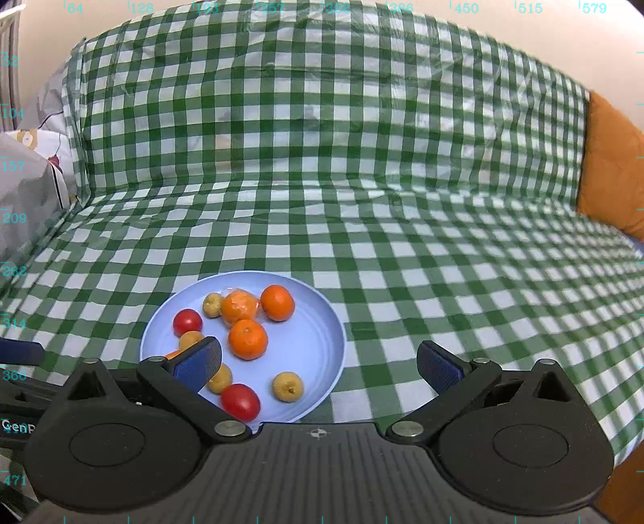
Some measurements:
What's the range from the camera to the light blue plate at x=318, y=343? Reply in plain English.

Close to 298 mm.

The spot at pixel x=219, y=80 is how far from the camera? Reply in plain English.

The depth is 493 mm.

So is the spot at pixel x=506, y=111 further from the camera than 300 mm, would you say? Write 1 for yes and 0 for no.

1

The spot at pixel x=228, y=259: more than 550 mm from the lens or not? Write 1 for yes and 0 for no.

0

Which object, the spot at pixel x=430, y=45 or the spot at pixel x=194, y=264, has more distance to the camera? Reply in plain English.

The spot at pixel x=430, y=45, it's more distant.

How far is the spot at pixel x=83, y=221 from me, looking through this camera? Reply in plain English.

Looks like 462 mm.

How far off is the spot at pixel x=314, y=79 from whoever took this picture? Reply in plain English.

532 mm.

